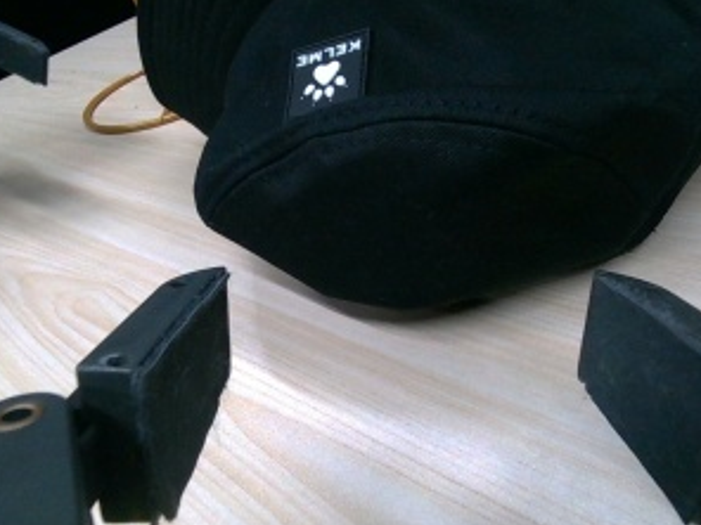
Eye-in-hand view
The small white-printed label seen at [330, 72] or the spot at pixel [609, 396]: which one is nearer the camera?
The spot at pixel [609, 396]
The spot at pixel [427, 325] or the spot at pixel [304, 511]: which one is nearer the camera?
The spot at pixel [304, 511]
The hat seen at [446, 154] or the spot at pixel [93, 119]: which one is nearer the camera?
The hat seen at [446, 154]
